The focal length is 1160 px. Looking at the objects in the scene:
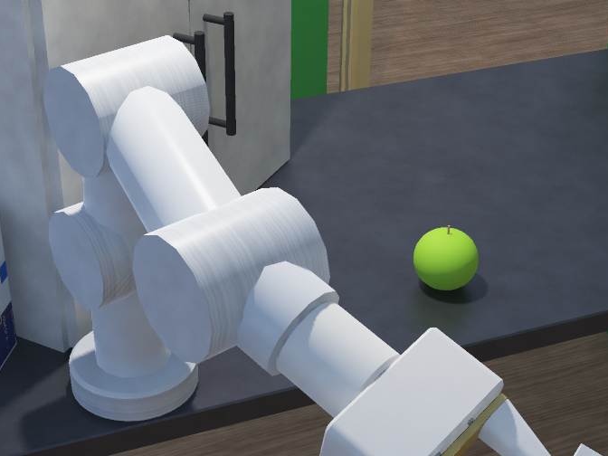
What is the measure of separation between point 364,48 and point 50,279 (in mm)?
1799

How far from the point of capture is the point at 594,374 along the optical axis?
6.971ft

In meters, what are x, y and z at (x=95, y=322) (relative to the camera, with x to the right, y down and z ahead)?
(-0.195, 0.089, 1.079)

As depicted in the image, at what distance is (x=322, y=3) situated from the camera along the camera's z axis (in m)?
2.45

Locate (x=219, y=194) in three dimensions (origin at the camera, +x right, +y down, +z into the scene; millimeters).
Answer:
(-60, -24, 825)

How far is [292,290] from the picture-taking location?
767 millimetres

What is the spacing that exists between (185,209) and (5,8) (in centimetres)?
30.3

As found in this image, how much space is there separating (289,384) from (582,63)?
90.8 centimetres

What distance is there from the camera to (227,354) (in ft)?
3.88

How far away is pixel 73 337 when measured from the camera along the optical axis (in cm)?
117.5

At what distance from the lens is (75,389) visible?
1105 millimetres

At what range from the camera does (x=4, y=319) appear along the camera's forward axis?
115.1 cm

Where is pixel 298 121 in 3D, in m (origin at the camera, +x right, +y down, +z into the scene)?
(-0.008, -0.150, 1.633)

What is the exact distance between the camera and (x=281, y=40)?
4.662 feet

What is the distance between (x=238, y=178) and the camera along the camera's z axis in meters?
1.41
